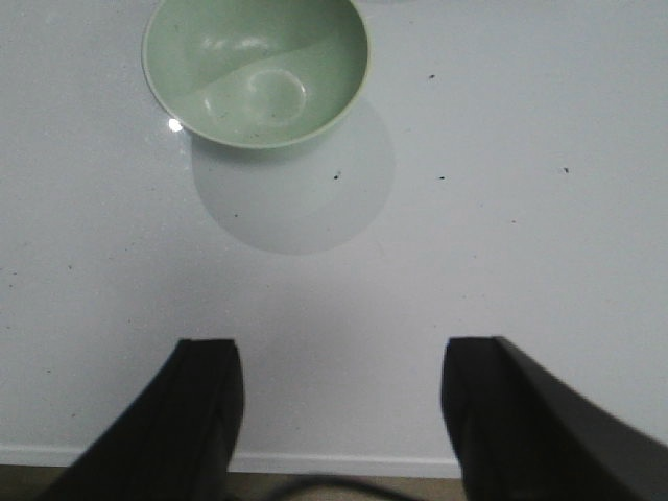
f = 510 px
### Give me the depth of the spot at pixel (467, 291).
12.8 in

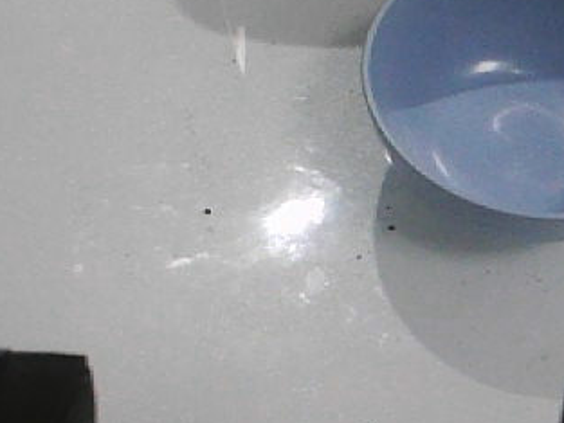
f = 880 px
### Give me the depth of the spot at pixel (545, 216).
11.6 in

